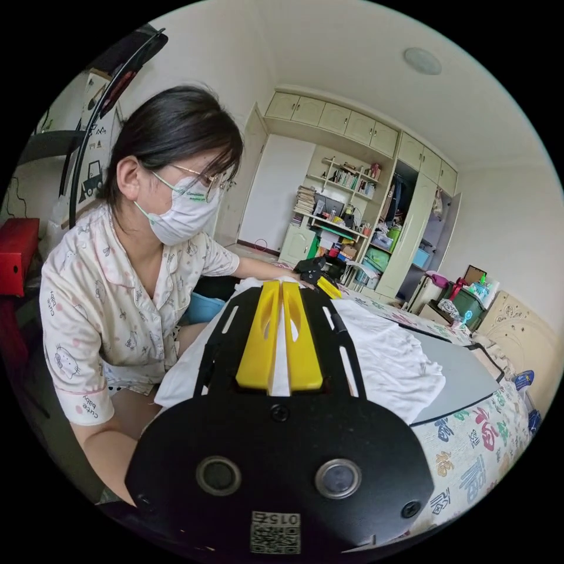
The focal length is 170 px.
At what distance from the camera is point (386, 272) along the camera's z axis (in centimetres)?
316.6

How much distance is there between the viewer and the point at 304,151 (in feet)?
10.387

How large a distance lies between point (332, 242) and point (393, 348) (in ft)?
10.740

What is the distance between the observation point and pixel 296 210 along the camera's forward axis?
308.7 centimetres

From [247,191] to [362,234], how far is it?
9.034 ft

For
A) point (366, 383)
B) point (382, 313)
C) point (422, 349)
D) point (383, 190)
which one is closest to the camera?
point (366, 383)

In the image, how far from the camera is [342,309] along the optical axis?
78.4cm

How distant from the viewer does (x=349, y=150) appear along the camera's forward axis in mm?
2857

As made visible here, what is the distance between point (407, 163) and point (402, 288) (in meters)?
2.826

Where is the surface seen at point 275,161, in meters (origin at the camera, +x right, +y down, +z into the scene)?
(-0.156, -2.936, 3.309)

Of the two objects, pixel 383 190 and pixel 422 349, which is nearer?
pixel 422 349

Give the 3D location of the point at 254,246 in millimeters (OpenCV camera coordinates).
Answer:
(-702, -1003, 4194)

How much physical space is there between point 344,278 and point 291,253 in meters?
1.197

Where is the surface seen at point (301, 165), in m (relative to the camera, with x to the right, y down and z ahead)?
(0.452, -2.790, 3.302)

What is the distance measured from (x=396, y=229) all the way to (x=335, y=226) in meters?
1.344

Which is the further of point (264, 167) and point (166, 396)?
point (264, 167)

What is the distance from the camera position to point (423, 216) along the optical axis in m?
2.582

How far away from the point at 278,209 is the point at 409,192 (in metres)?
3.057

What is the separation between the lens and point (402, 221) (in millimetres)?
2865

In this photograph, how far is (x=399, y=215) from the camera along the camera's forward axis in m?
2.928

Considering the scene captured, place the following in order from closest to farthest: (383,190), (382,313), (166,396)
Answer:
(166,396) → (382,313) → (383,190)

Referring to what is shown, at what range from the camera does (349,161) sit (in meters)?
3.125
